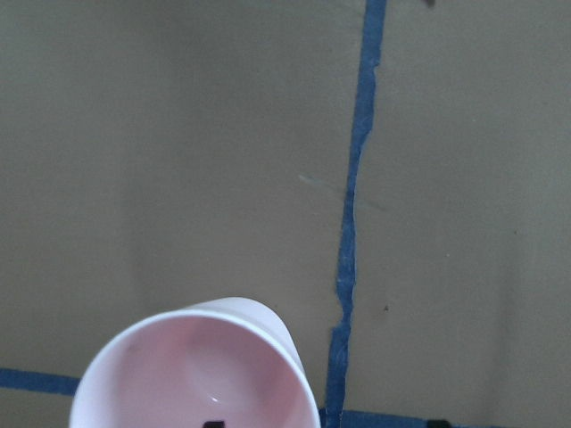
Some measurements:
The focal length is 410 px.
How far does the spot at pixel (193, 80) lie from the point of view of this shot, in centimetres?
21.3 centimetres.
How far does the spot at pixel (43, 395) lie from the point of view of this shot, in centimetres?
21.1 centimetres.
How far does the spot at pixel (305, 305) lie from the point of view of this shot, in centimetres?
20.8 centimetres.
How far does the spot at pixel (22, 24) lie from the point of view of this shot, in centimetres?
21.8 centimetres.
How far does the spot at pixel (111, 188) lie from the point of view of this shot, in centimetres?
21.3 centimetres.
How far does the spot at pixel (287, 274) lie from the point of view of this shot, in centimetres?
20.8 centimetres.
